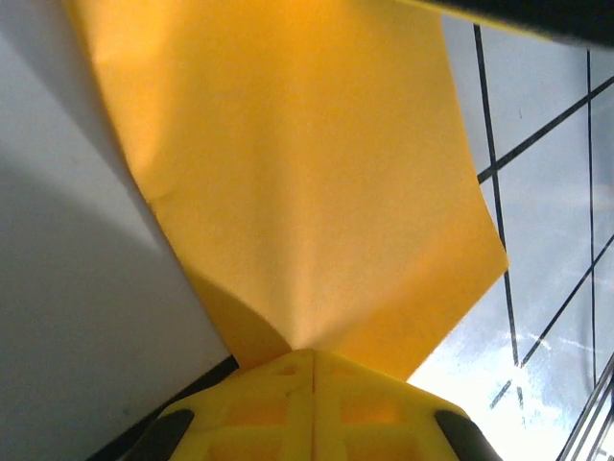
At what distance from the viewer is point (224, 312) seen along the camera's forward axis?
0.260 feet

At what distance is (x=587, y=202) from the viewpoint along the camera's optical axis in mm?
208

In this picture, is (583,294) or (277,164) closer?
(277,164)

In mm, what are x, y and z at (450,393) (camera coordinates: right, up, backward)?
(55, -60, -142)

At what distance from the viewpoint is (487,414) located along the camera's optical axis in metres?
0.164

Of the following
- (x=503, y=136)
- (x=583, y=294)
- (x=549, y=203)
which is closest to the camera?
(x=503, y=136)

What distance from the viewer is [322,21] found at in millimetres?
86

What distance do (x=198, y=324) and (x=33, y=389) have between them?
0.092 feet

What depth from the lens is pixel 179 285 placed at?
0.073m

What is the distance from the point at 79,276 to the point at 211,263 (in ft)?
0.076

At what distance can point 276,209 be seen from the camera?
84mm

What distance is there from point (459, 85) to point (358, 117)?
1.85 inches

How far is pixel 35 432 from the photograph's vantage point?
0.061 m

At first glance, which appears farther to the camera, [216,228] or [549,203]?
[549,203]

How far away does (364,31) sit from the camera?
94mm

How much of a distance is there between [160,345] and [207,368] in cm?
1.2

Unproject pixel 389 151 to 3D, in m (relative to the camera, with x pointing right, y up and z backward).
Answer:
(0.023, 0.022, -0.105)
